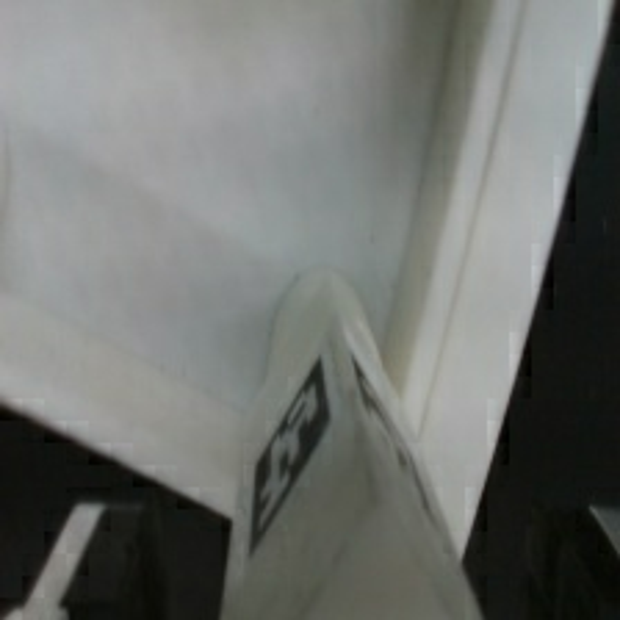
[request] camera to the leg at <327, 444> distance pls
[inches] Roughly is fine.
[reply] 3 in
[request] Need the farther of the spot at pixel <541, 167> and the spot at pixel <482, 593> from the camera.
[reply] the spot at pixel <482, 593>
[request] depth of the spot at pixel <386, 341>
[inches] Roughly is fine.
[reply] 6 in
